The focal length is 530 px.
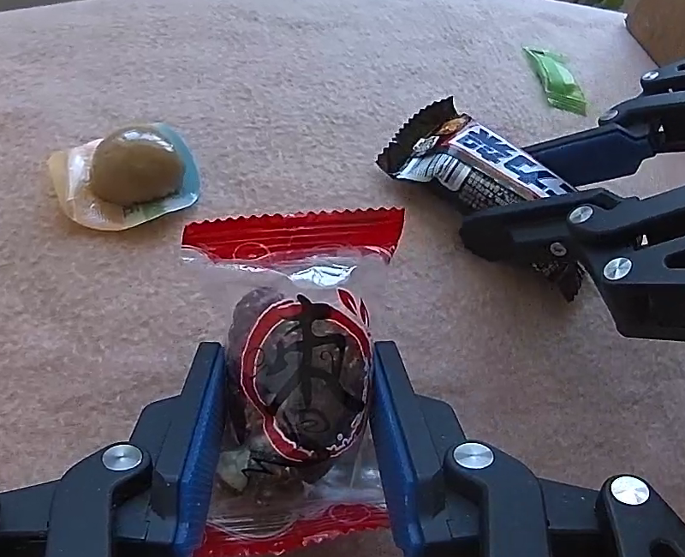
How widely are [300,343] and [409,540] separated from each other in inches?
1.76

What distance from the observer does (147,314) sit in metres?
0.133

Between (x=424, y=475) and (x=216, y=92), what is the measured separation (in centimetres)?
15.2

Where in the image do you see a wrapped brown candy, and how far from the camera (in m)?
[131, 171], 0.140 m

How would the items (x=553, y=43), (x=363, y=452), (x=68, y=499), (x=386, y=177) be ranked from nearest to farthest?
(x=68, y=499)
(x=363, y=452)
(x=386, y=177)
(x=553, y=43)

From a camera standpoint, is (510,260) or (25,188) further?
(510,260)

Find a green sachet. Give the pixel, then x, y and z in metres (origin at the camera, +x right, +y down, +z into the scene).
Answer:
(556, 81), at (0.105, -0.092, 0.228)

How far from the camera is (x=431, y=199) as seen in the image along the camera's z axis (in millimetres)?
178

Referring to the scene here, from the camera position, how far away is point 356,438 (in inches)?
4.51

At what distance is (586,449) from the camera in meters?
0.143

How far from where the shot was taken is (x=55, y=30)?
0.177m

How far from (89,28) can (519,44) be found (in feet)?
0.688

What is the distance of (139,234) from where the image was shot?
14.3 cm

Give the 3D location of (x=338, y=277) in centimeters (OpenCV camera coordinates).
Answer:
(-0.1, 0.0, 11.4)

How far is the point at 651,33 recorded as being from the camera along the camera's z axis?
0.951 ft

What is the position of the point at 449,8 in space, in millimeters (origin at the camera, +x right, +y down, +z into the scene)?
(59, -139, 246)

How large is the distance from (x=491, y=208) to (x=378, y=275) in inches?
2.26

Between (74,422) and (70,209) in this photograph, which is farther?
(70,209)

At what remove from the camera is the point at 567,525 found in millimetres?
70

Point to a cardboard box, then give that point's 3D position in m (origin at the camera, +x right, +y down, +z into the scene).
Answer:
(684, 13), at (0.223, -0.158, 0.252)

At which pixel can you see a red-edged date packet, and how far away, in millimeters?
(298, 381), 101 millimeters
